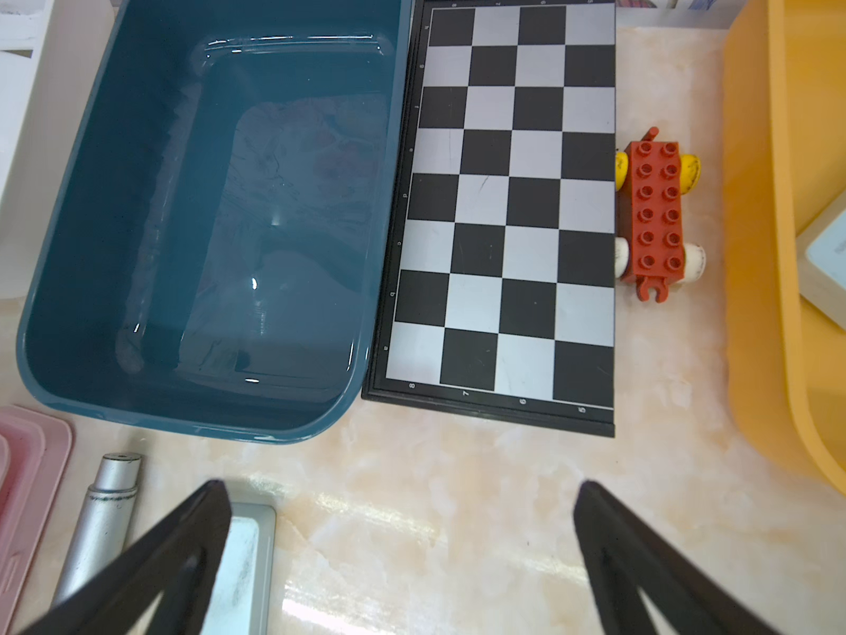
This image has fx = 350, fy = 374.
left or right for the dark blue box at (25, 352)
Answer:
left
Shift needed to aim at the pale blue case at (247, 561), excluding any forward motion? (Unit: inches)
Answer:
4.1 left, 6.2 down
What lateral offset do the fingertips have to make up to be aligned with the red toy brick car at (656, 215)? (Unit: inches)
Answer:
6.8 right
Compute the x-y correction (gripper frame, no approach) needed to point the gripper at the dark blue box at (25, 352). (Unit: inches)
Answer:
9.8 left, 1.7 down
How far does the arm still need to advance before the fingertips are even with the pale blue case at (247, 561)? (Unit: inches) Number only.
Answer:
3.0
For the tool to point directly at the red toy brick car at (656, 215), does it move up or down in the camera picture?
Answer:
up
